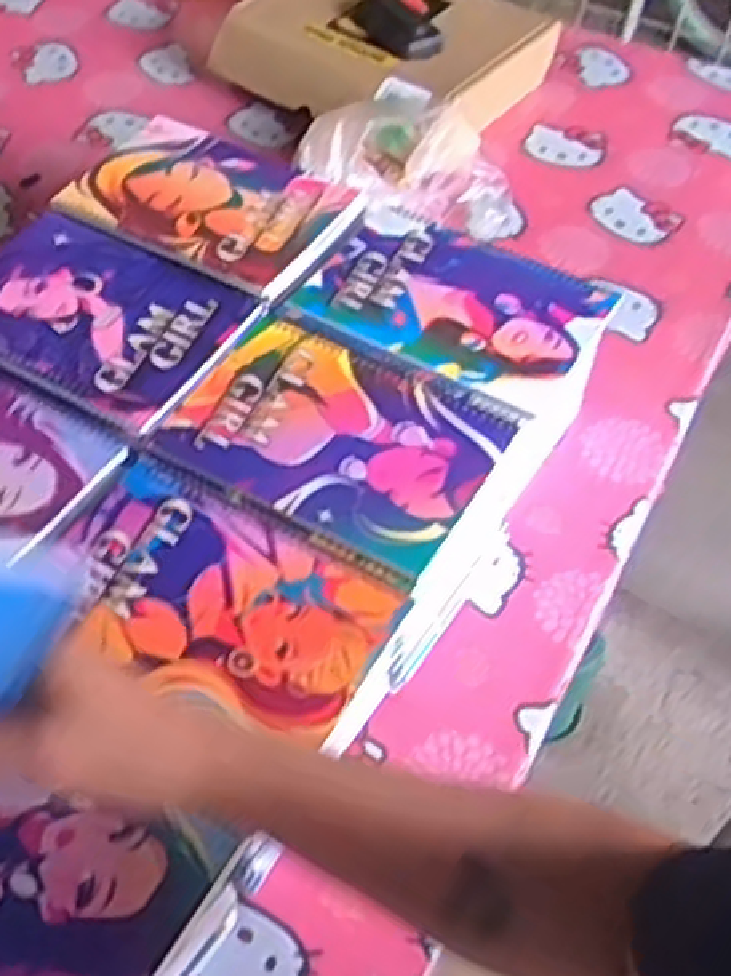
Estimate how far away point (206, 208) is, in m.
0.862
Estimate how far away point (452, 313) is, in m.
0.797
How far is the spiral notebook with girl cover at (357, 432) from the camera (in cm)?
71.9
